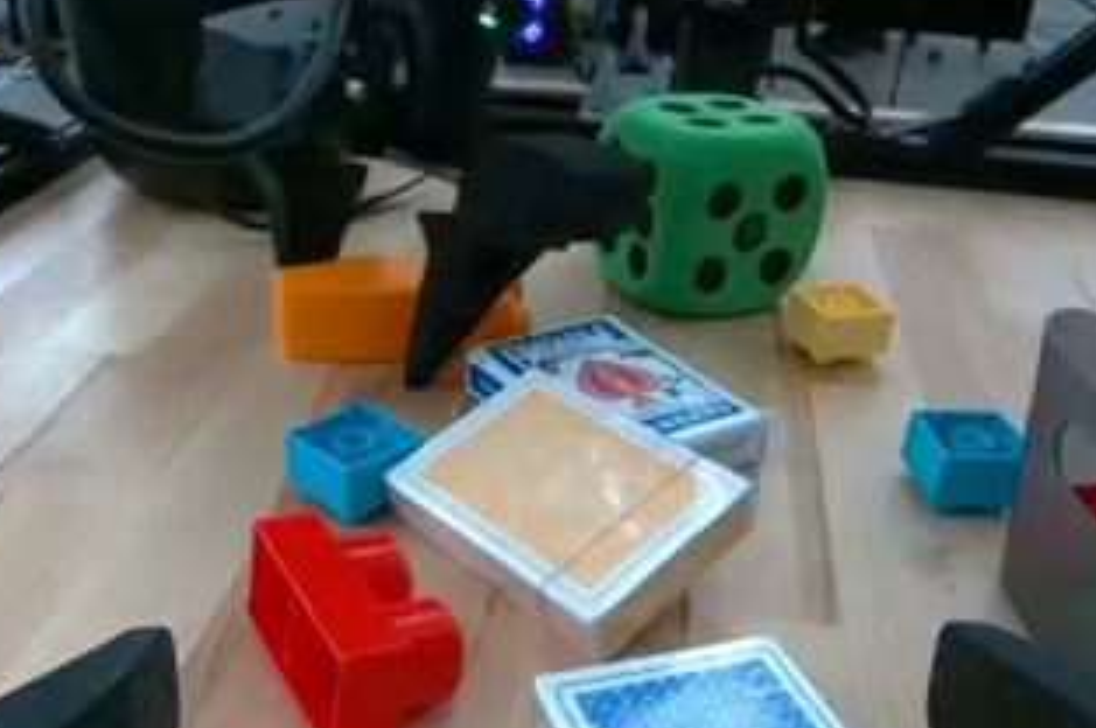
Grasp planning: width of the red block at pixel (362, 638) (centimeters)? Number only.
4
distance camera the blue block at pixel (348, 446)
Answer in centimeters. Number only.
37
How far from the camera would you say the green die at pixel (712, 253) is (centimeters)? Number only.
49
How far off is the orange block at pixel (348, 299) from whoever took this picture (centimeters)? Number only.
45
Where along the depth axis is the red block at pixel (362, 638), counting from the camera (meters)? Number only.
0.28
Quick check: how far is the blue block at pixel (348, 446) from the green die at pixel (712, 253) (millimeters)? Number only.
208
